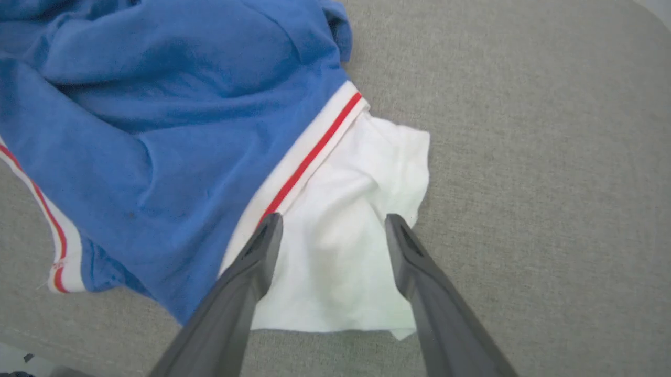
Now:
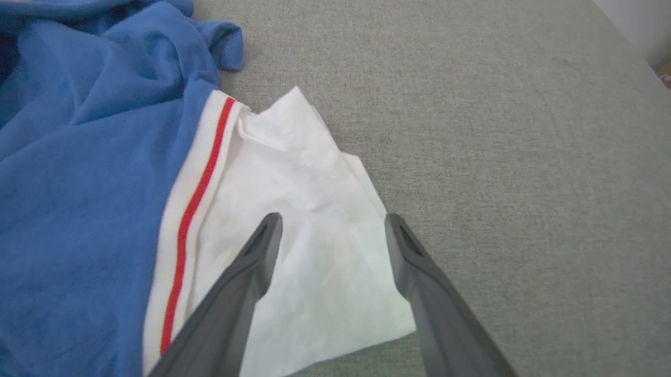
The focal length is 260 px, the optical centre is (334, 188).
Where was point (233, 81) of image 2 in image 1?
[356, 71]
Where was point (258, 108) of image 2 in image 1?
[378, 102]
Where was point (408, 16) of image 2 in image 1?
[518, 37]
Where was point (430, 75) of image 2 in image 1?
[534, 103]
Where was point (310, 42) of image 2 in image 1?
[428, 46]
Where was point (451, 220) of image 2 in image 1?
[534, 242]
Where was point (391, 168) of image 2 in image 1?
[490, 184]
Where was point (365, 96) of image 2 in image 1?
[474, 111]
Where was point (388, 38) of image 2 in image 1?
[499, 57]
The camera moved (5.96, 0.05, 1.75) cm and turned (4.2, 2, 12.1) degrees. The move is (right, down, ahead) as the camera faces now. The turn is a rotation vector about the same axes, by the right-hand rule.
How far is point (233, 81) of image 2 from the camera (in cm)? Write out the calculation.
Match in image 1: (356, 71)
Lens distortion: small
With the camera's turn undone = (356, 71) rotated by (-4.2, -2, -12.1) degrees = (324, 92)
Parallax in x = 324 - 233 = 91 px
Pixels from centre = 324 - 334 = -10 px
Depth = (focal length * move right - pixels from centre * move ahead) / parallax = (260 * 5.96 - (-10) * 1.75) / 91 = (1549.6 - (-17.5)) / 91 = 1567.1 / 91 = 17.2 cm
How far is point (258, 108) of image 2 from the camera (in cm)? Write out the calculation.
Match in image 1: (378, 102)
Lens distortion: small
With the camera's turn undone = (378, 102) rotated by (-4.2, -2, -12.1) degrees = (351, 117)
Parallax in x = 351 - 258 = 93 px
Pixels from centre = 351 - 334 = 17 px
Depth = (focal length * move right - pixels from centre * move ahead) / parallax = (260 * 5.96 - 17 * 1.75) / 93 = (1549.6 - 29.75) / 93 = 1519.85 / 93 = 16.3 cm
